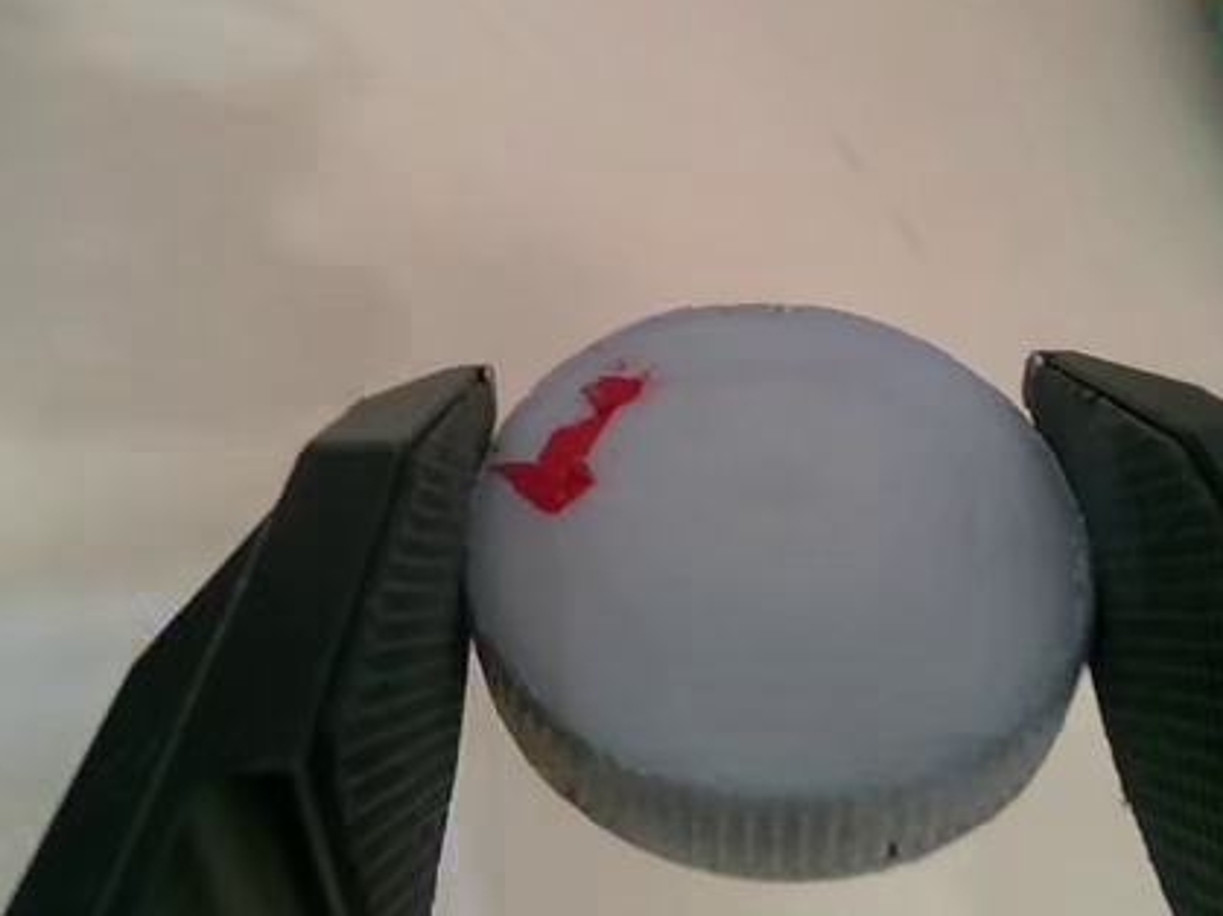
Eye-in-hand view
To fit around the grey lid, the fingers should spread 4.6 centimetres.
